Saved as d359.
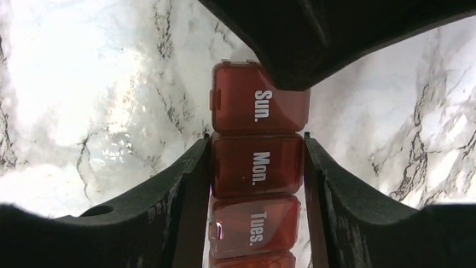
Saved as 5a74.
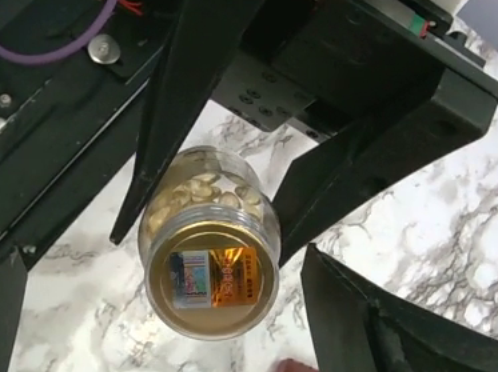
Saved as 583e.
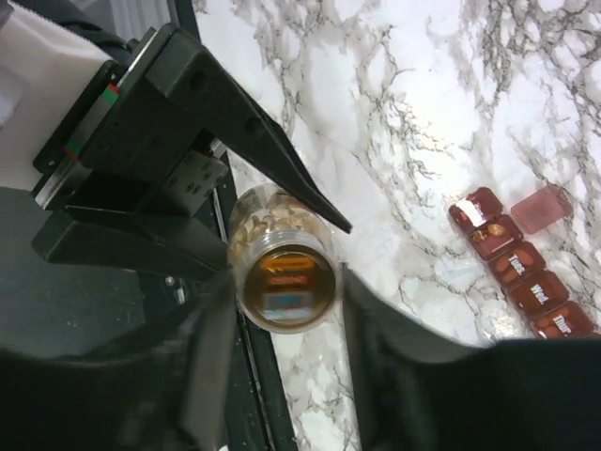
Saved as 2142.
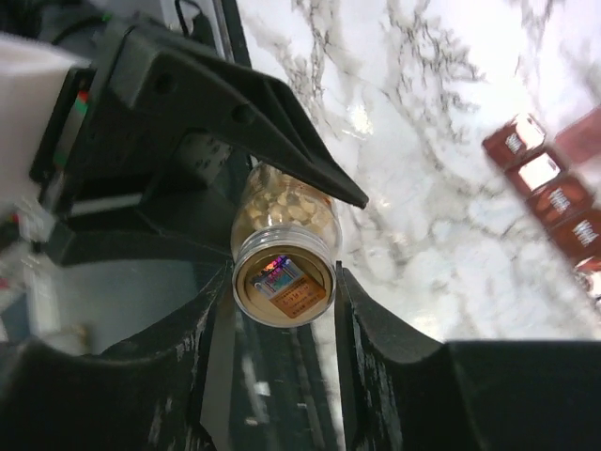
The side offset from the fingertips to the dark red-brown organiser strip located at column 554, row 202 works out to twenty centimetres to the right.
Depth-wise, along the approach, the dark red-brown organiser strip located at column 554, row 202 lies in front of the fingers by eleven centimetres.
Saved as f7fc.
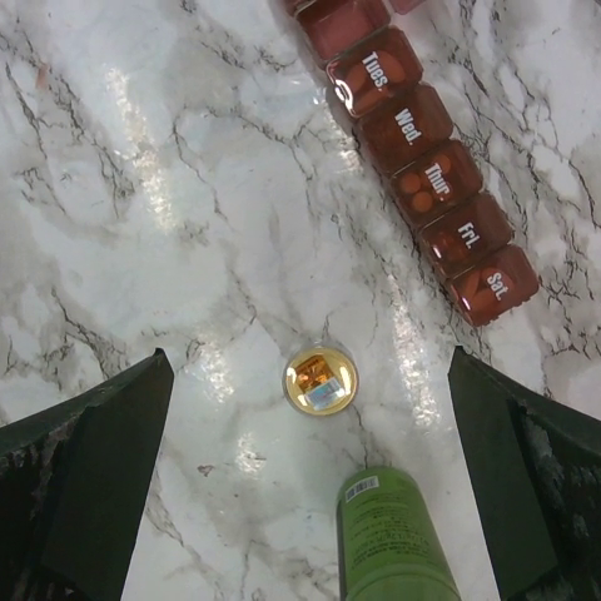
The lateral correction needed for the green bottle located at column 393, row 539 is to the right.
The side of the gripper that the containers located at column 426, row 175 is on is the right.
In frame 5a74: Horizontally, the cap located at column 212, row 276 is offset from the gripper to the right.
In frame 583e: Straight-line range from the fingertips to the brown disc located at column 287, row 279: one centimetre.
